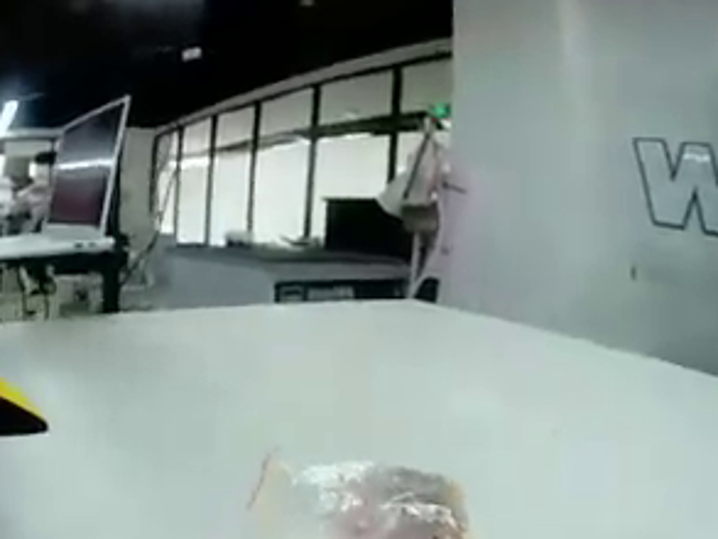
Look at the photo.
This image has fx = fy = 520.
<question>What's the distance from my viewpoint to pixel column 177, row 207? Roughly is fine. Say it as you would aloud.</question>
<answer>five hundred forty-four centimetres</answer>
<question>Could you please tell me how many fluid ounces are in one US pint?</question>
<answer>There are 16 US fluid ounces in one US pint.</answer>
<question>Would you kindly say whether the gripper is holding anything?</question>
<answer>The gripper doesn't appear to be holding anything that can be seen clearly in this photo.</answer>
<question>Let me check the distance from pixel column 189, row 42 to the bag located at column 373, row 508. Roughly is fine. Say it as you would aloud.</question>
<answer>seventy-one centimetres</answer>
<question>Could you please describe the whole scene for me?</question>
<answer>A smooth, pale surface fills the foreground, with a shiny, clear-looking crinkled item at the bottom edge and a yellow and black shape at the left edge. Behind it is an indoor room with a dark ceiling, a row of bright windows and a screen on a desk to the left. A light-coloured wall on the right has a large outlined letter W on it.</answer>
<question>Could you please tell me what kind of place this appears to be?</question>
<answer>An indoor office or lab-like space.</answer>
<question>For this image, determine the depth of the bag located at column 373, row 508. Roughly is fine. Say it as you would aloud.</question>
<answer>thirty centimetres</answer>
